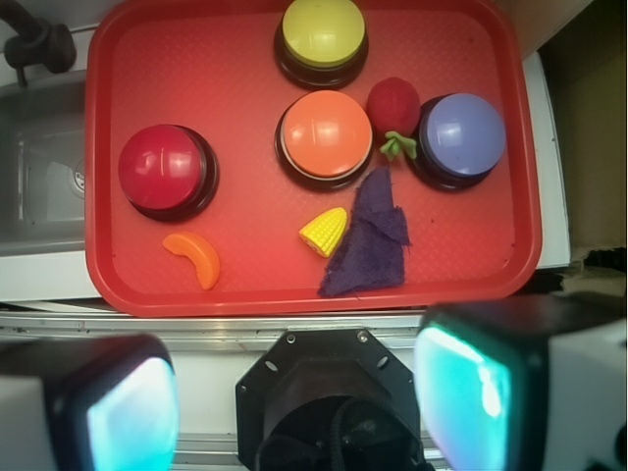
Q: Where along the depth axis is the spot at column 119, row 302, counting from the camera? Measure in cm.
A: Approx. 28.1 centimetres
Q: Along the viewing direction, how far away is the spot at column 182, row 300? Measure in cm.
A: Approx. 28.4 centimetres
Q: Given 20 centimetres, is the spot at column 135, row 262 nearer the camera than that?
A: No
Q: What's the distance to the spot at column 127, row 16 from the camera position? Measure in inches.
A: Approx. 11.6 inches
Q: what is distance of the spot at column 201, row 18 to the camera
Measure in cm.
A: Approx. 30.1 centimetres
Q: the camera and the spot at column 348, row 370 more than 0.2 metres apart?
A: Yes
